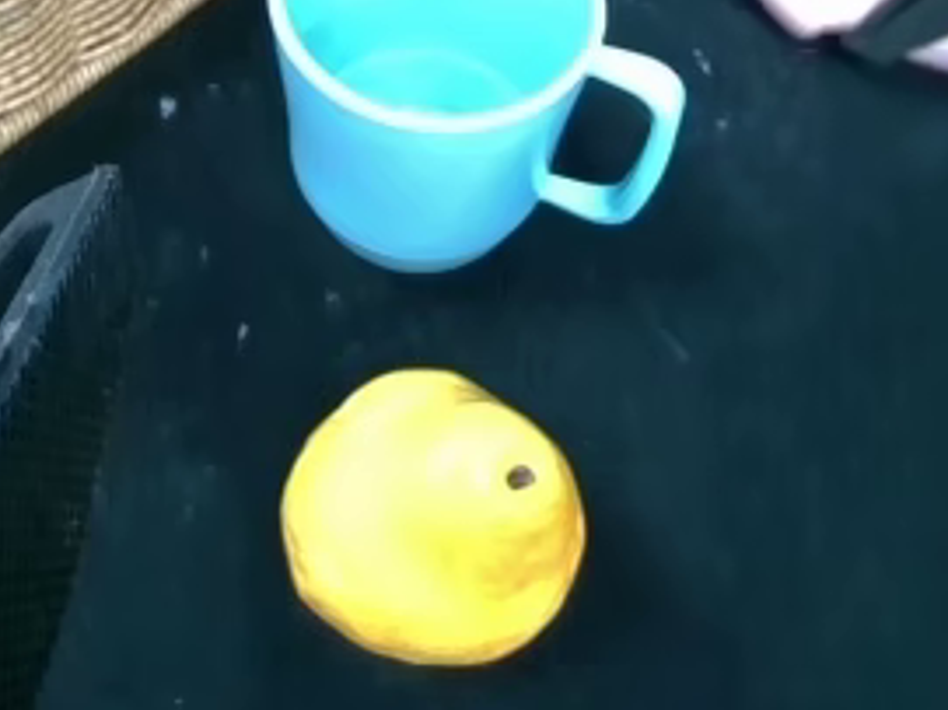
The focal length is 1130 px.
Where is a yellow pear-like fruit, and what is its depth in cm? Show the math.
Location: (432, 512)
Endpoints: (310, 443), (558, 608)
Apparent span = √((558 − 310)² + (608 − 443)²) = 298 px
Physical span ≈ 6.9 cm
Depth = focal length × physical span ÷ apparent span = 1130 × 6.9 ÷ 298 = 26.2 cm
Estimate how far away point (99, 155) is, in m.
0.34
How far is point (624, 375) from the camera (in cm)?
32.9
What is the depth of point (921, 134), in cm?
38.1
